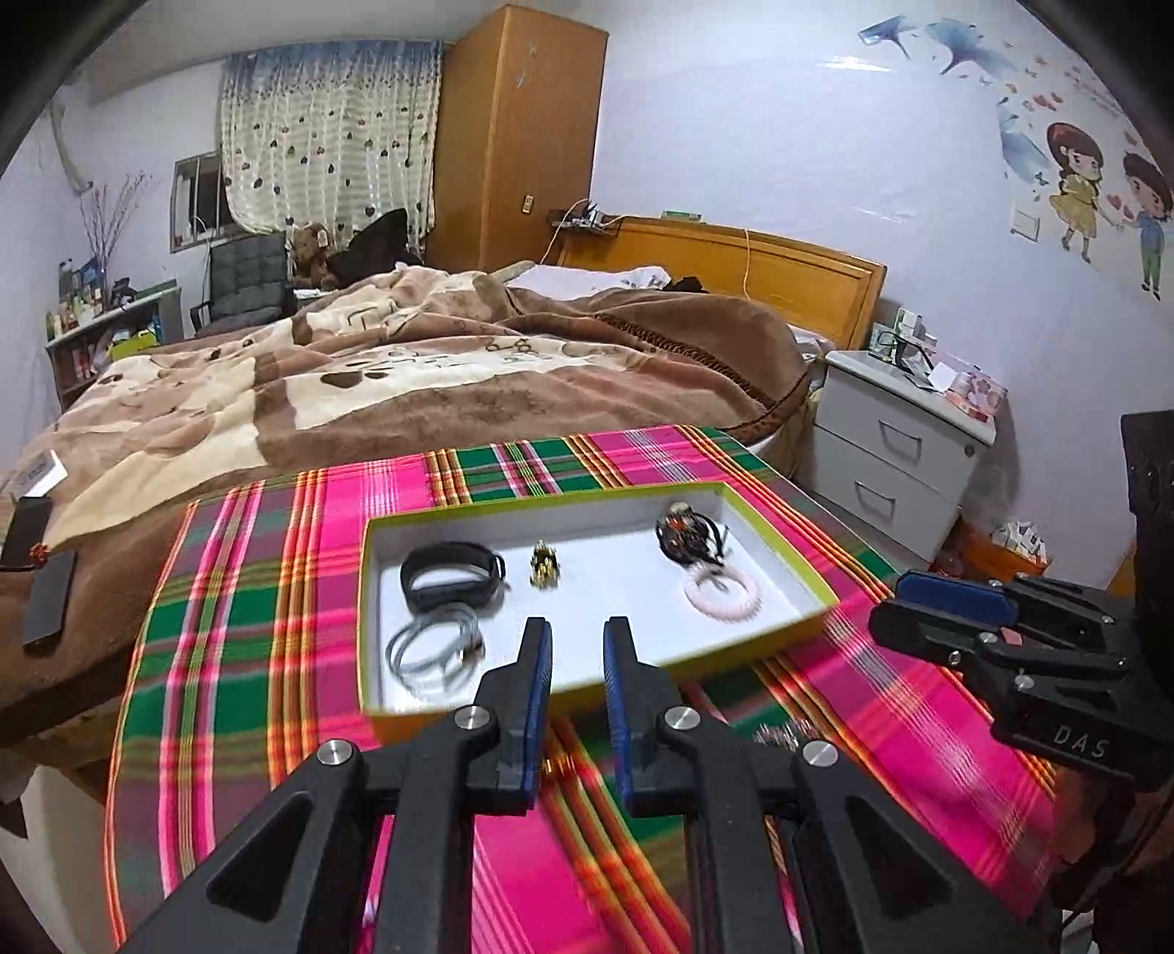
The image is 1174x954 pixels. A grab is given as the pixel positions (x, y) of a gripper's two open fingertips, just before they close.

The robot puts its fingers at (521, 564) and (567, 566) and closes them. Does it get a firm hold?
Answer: Yes

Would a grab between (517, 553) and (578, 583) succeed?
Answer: Yes

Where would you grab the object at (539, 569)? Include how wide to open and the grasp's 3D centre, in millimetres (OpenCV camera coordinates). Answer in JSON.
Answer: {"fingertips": [[511, 561], [575, 580]], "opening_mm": 46, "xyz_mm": [-26, 39, 298]}

